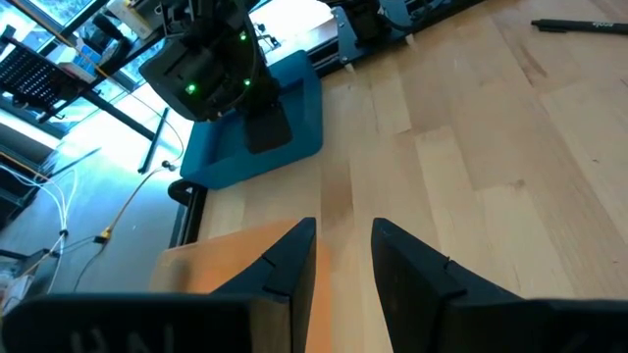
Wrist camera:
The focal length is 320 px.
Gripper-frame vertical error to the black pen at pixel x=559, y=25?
It's 10.1cm up.

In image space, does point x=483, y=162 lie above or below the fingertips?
In the photo, point x=483, y=162 is above the fingertips.

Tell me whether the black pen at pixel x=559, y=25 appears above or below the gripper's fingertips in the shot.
In the shot, the black pen at pixel x=559, y=25 is above the gripper's fingertips.

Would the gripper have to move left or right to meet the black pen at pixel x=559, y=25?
From what I can see, right.

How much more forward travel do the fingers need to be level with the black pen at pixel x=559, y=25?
Roughly 32.4cm ahead of the tips.

